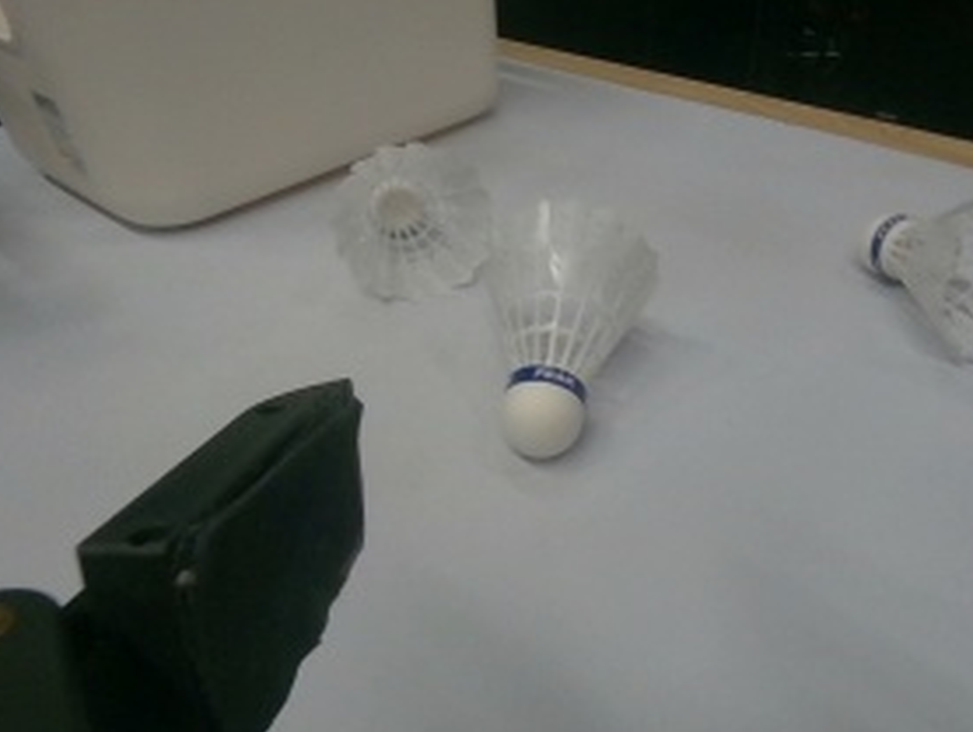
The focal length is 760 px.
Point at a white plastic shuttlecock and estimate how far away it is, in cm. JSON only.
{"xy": [572, 267], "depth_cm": 24.8}
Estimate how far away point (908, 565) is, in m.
0.211
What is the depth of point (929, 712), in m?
0.177
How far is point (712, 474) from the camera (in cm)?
23.9
